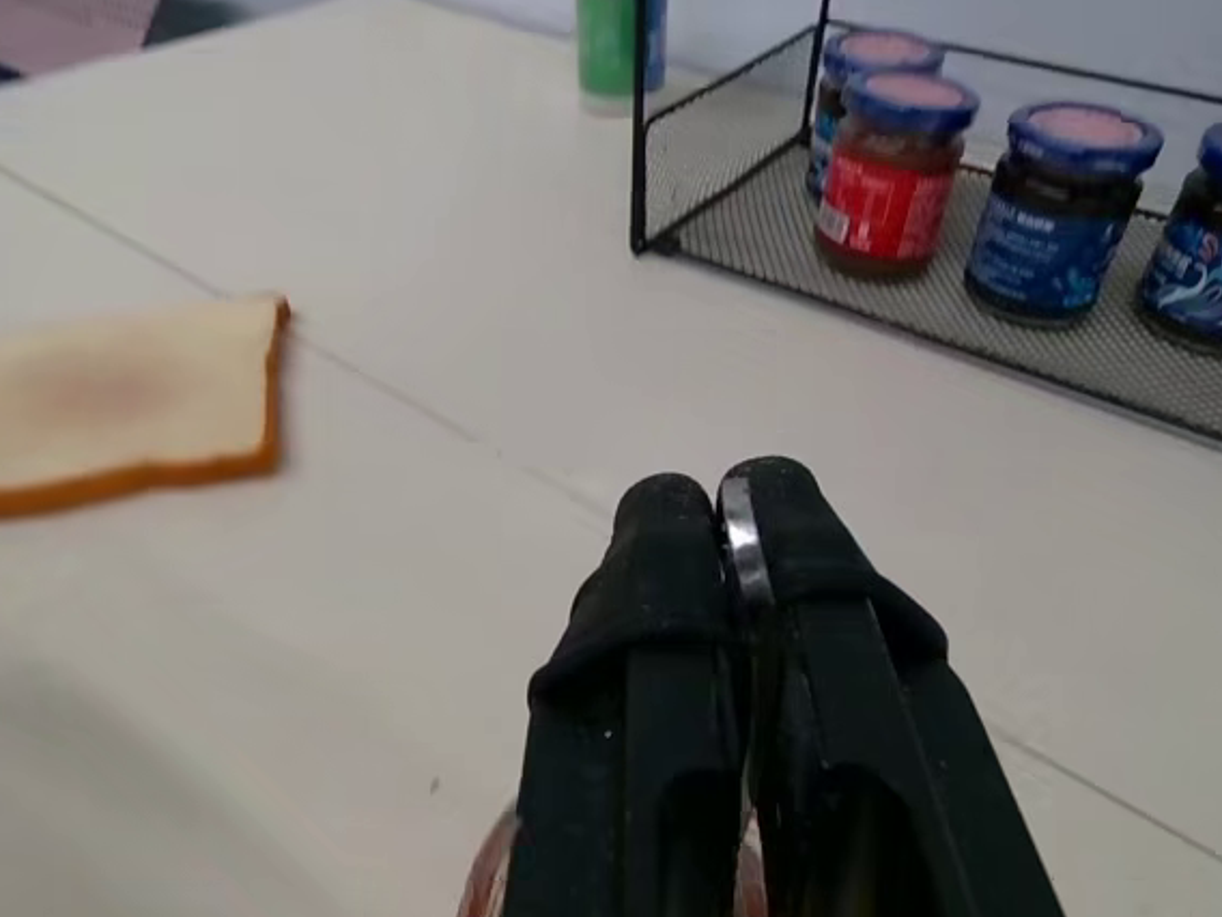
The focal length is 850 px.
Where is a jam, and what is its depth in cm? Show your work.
Location: (1066, 179)
Edges: (1029, 324), (1093, 105)
Apparent size = sqrt((1093 - 1029)**2 + (324 - 105)**2) = 228 px
True size ~ 9.3 cm
Depth = focal length * true size / apparent size = 850 * 9.3 / 228 = 34.7 cm
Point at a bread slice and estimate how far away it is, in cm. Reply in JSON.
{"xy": [82, 412], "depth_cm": 30.1}
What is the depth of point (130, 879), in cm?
19.4
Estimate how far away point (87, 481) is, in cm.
27.8
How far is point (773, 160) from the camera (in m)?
0.489
